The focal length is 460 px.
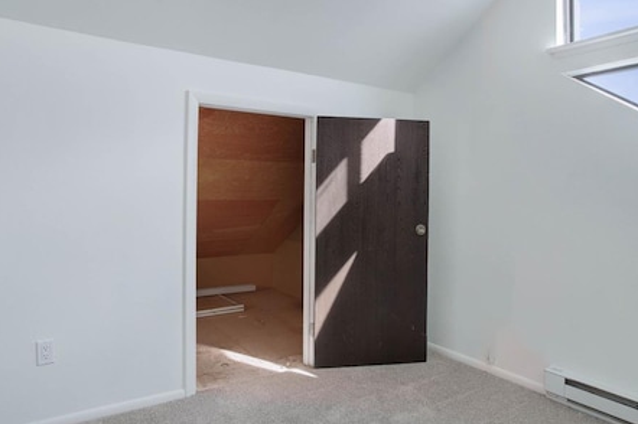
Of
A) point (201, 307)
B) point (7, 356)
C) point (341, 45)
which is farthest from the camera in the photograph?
point (201, 307)

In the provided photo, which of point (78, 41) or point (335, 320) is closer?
point (78, 41)

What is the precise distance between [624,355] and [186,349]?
238 centimetres

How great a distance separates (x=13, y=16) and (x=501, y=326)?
3.20m

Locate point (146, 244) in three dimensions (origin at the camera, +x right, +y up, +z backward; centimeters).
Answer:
(-95, -17, -258)

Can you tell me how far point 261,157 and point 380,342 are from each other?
2040mm

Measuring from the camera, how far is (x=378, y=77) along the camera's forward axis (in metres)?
3.33

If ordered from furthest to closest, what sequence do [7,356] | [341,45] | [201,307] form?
1. [201,307]
2. [341,45]
3. [7,356]

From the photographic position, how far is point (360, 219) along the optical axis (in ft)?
10.4

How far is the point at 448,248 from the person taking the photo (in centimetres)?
333

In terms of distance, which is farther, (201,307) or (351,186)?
(201,307)

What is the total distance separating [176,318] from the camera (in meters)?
2.69

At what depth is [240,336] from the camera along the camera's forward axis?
12.4 ft

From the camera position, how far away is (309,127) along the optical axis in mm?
3159

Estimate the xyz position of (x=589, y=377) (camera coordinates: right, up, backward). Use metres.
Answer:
(1.49, -0.90, -2.48)

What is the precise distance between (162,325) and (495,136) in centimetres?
236

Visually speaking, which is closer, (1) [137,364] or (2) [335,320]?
(1) [137,364]

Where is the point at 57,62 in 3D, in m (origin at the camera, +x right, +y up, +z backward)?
(-1.29, 0.74, -2.29)

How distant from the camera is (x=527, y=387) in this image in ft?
9.09

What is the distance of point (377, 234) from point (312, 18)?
148 centimetres

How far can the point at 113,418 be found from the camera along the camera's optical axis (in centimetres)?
246

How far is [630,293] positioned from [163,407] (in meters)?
2.55

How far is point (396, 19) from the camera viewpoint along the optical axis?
287 cm
